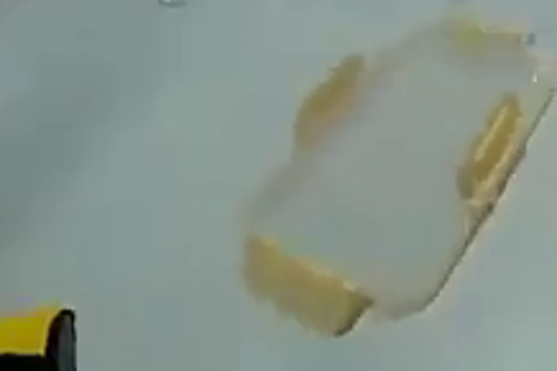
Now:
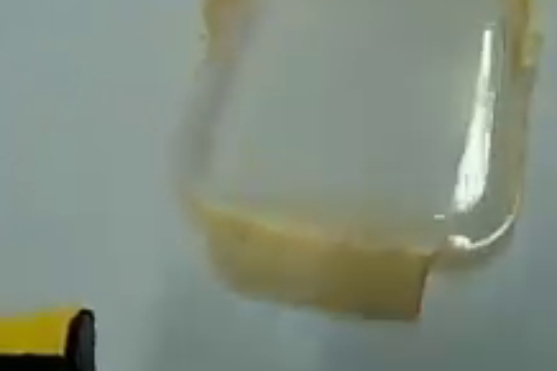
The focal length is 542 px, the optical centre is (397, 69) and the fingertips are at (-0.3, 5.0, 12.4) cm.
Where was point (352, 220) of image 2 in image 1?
[337, 269]
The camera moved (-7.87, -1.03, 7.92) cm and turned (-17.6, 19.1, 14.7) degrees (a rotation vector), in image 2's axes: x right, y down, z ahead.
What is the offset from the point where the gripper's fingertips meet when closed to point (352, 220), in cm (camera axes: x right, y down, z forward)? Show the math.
Same point in image 1: (337, 269)
Lens distortion: small
Without the rotation = (337, 269) rotated by (17.6, -19.1, -14.7) degrees = (186, 135)
Disparity in x = 186 − 352 = -166 px
Pixels from centre = 186 − 397 = -211 px
Depth = (focal length × move right − pixels from centre × move ahead) / disparity = (542 × (-7.87) − (-211) × 7.92) / (-166) = (-4265.54 − (-1671.12)) / (-166) = -2594.42 / (-166) = 15.6 cm
Right of the camera ≈ -1.4 cm
Down from the camera ≈ 4.5 cm
Offset = (right, down, depth) − fingertips = (-1.4, 4.5, 15.6) − (-0.3, 5.0, 12.4) = (-1.1, -0.5, 3.2) cm
Would closing now pinch that exact spot? no
